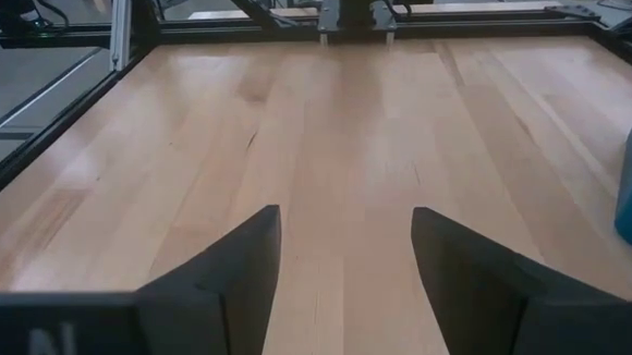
The distance from the camera to the spot at x=265, y=137 comes out to 39 cm.
Relative to the camera, the spot at x=563, y=102 sits at a depth of 41 cm.
Out of the spot at x=583, y=297 and the spot at x=330, y=331, the one further from the camera is the spot at x=330, y=331.
The camera depth at the spot at x=438, y=339 is 21 cm.
The real-world distance between the spot at x=330, y=331 and the spot at x=265, y=137 is approximately 23 cm.
Looking at the spot at x=61, y=69 and the spot at x=534, y=211, what sits nearer the lens is the spot at x=534, y=211.
